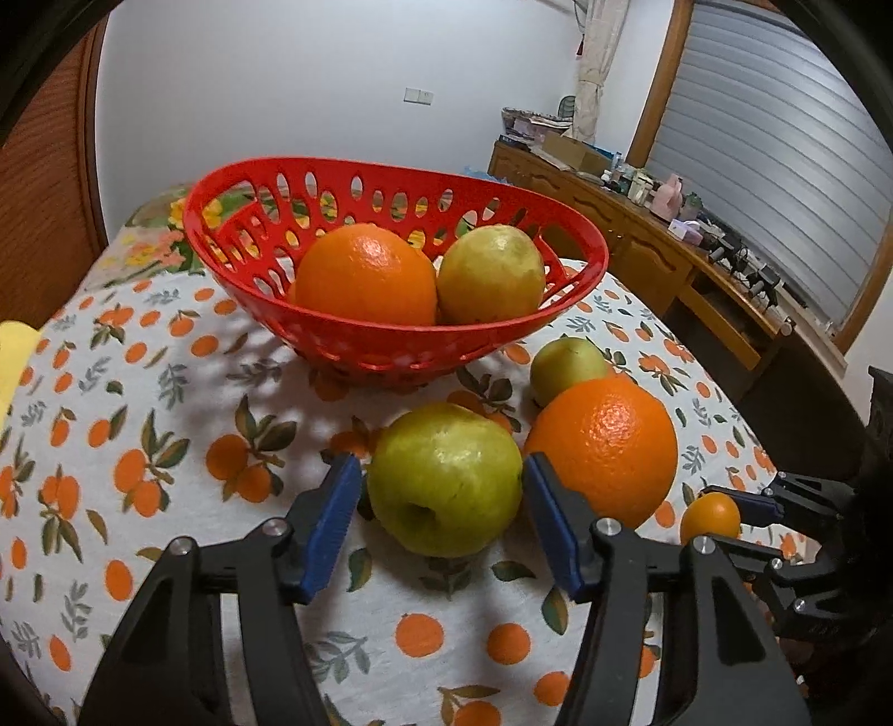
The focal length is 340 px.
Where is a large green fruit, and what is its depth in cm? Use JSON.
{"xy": [444, 481], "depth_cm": 10.9}
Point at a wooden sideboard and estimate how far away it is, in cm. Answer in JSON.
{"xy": [670, 252], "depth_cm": 105.4}
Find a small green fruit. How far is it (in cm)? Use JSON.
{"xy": [567, 366], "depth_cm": 18.6}
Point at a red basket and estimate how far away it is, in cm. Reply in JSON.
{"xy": [391, 347], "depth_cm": 12.1}
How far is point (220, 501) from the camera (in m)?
0.131
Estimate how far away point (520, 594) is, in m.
0.132
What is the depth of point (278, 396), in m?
0.182
